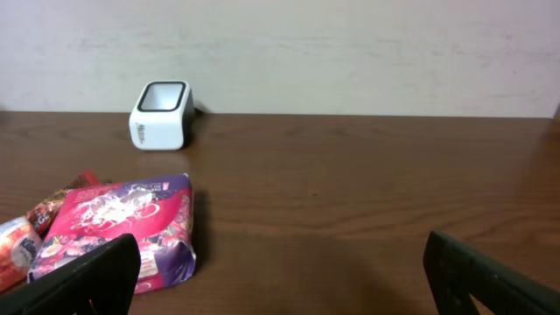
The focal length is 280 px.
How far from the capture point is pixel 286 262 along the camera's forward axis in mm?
293

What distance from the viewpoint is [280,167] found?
44.6 cm

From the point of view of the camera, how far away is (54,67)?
23.05 inches

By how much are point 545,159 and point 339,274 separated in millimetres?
420

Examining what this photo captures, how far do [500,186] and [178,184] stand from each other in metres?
0.427

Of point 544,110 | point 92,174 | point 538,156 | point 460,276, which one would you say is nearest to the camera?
point 460,276

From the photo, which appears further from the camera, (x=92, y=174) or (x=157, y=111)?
(x=157, y=111)

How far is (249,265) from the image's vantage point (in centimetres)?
29.2

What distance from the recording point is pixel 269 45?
0.548m

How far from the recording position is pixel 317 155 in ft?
1.558

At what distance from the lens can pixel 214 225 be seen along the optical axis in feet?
1.124

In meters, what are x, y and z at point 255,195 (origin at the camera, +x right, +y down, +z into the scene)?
(-0.031, 0.053, 0.388)

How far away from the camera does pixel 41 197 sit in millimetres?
396

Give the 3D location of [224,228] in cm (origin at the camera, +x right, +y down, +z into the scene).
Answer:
(-6.3, 8.6, 33.7)

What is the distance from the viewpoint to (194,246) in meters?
0.315

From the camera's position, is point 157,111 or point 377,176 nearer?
point 377,176

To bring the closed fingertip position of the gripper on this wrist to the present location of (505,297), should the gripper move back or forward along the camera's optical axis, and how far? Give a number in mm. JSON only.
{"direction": "back", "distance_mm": 33}

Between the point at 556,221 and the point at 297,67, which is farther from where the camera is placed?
the point at 297,67

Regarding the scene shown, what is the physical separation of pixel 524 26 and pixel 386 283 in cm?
55.9

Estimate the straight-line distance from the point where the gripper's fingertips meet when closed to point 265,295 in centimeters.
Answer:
19.3

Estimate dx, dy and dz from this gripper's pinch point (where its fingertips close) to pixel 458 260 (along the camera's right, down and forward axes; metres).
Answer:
(0.049, -0.007, -0.018)

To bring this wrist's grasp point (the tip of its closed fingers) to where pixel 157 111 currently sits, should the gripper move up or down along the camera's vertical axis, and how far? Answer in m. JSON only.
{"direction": "up", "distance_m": 0.108}

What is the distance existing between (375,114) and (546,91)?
13.43 inches

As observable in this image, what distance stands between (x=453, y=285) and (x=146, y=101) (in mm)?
515

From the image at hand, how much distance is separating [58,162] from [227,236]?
357 millimetres

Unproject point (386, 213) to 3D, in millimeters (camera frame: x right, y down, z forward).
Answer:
(135, 71, 351)

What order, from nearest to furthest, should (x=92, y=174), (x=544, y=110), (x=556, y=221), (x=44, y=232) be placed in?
(x=44, y=232) < (x=556, y=221) < (x=92, y=174) < (x=544, y=110)
